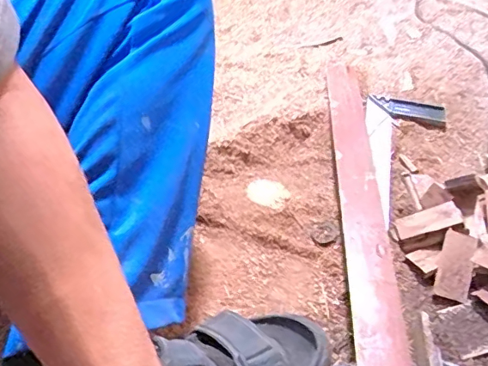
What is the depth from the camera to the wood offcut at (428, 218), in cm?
59.9
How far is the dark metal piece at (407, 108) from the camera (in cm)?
78.8
